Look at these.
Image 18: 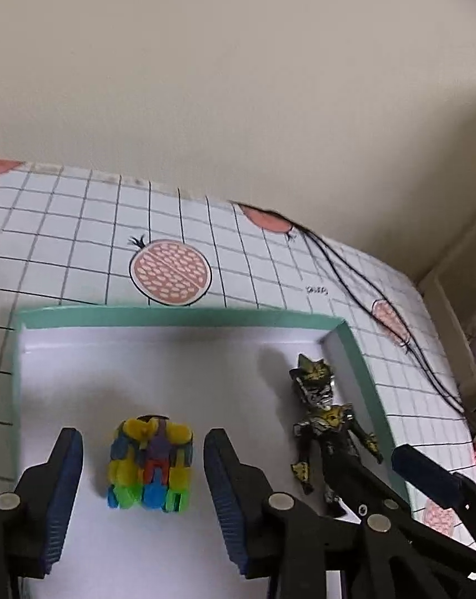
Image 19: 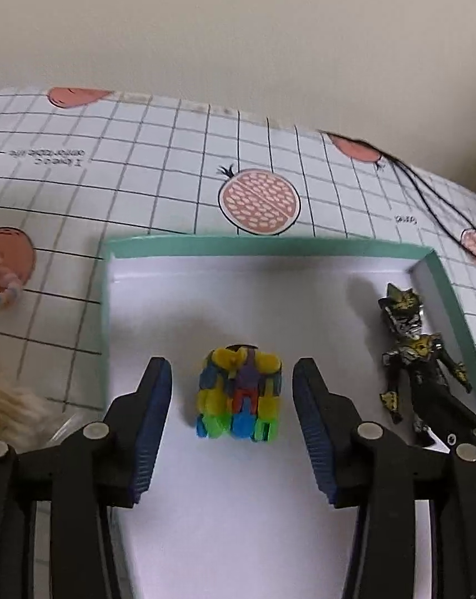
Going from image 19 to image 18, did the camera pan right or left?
Right

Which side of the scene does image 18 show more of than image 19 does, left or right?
Right

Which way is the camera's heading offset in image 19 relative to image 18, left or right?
Left

